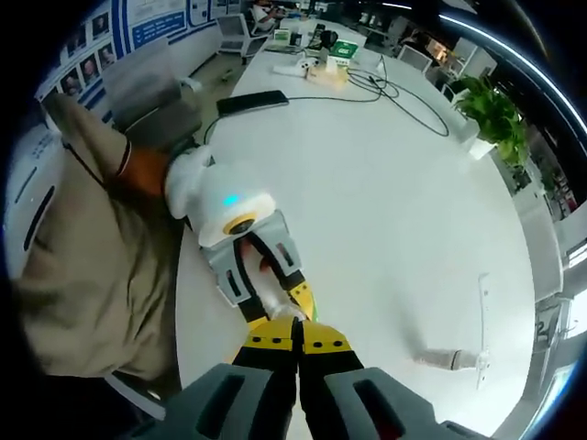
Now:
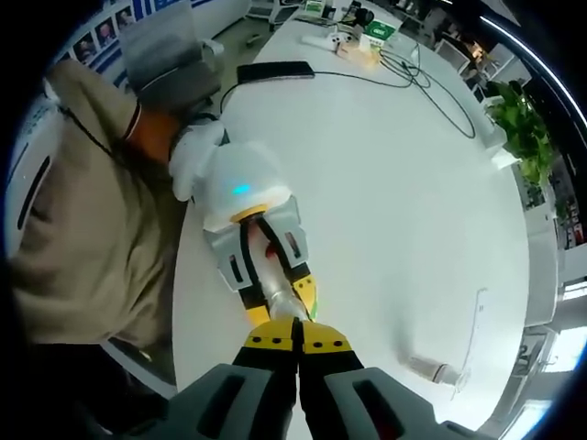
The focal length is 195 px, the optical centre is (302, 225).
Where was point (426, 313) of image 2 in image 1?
[430, 307]
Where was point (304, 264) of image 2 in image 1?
[297, 271]
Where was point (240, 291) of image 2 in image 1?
[240, 304]
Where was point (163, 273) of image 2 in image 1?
[163, 299]
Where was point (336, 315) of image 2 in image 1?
[338, 323]
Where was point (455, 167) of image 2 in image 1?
[433, 165]
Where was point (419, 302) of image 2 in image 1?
[421, 299]
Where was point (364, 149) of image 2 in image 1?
[342, 164]
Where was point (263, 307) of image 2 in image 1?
[264, 318]
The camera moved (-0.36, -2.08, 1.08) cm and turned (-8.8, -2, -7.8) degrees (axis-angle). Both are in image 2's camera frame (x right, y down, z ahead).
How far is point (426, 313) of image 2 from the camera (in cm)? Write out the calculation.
Match in image 1: (430, 307)
Lens distortion: too large to triangulate
Depth ~ 25.0 cm
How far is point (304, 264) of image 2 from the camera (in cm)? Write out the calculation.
Match in image 1: (297, 271)
Lens distortion: small
With the camera's turn undone = (297, 271) rotated by (8.8, 2, 7.8) degrees = (300, 240)
Disparity in y = 240 - 264 = -24 px
Pixels from centre = 240 - 225 = 15 px
Depth = (focal length * move down - pixels from centre * move ahead) / disparity = (195 * (-2.08) - 15 * 1.08) / (-24) = (-405.6 - 16.2) / (-24) = -421.8 / (-24) = 17.6 cm
